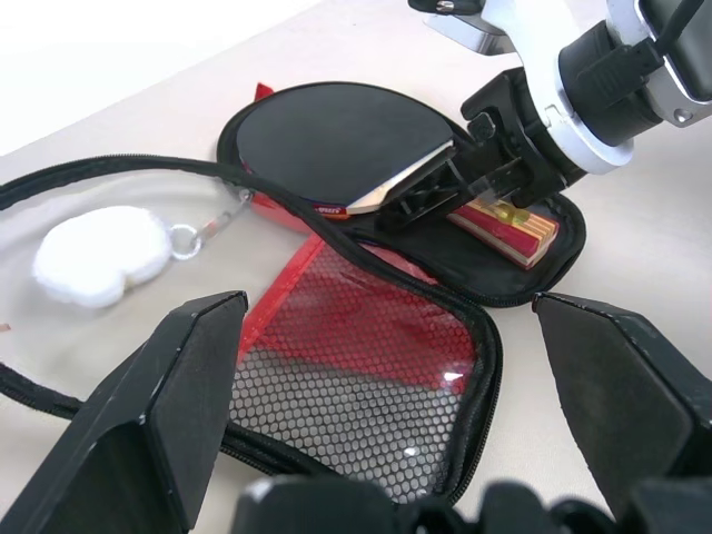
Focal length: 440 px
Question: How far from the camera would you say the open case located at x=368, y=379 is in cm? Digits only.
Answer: 20.9

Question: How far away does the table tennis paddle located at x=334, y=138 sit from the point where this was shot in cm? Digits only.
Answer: 33.6

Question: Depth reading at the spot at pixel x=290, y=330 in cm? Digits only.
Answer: 22.4

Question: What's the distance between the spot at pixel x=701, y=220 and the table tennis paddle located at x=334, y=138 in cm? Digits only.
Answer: 27.9

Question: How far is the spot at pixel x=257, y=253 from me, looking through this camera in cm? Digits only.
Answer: 27.1

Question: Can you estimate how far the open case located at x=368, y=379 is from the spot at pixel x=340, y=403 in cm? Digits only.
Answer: 1.8

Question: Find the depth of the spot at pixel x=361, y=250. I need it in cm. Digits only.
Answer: 24.8

